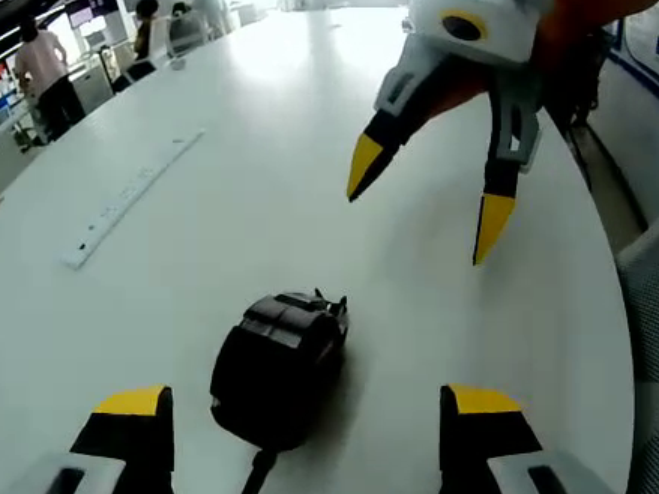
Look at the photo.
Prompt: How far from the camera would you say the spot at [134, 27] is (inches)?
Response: 96.7 in

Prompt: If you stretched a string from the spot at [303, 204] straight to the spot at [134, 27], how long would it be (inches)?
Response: 153.3 in

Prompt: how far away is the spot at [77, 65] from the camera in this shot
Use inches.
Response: 84.1 in

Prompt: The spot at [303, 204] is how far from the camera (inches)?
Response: 12.6 in

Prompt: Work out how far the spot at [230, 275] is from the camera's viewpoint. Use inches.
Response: 10.5 in

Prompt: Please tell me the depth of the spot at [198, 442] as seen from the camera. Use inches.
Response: 6.8 in

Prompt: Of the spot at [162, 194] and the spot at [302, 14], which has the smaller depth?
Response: the spot at [162, 194]

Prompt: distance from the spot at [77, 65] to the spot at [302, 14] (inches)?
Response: 105.5 in

